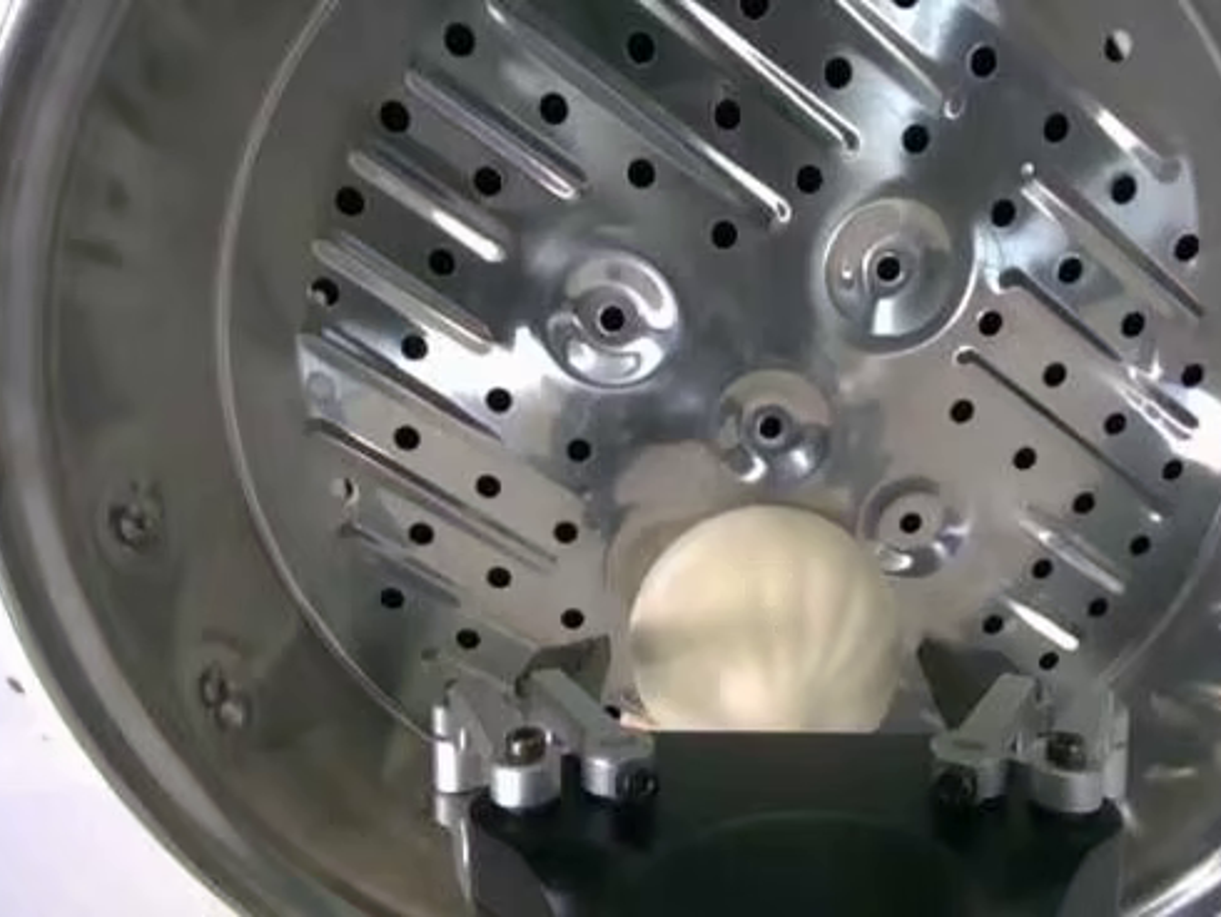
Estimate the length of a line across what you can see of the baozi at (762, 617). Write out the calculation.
Actual size ≈ 8.0 cm
Endpoints: (629, 617), (898, 617)
Size in the image = 898 - 629 = 269 px
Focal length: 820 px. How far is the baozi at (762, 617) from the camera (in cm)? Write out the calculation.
Distance from the camera = focal length · actual size / size in the image = 820 · 8.0 / 269 = 24.4 cm
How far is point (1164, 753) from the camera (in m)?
0.223
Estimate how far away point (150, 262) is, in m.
0.167
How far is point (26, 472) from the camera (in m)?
0.142
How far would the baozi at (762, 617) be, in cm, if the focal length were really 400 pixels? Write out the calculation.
Distance from the camera = focal length · actual size / size in the image = 400 · 8.0 / 269 = 11.9 cm
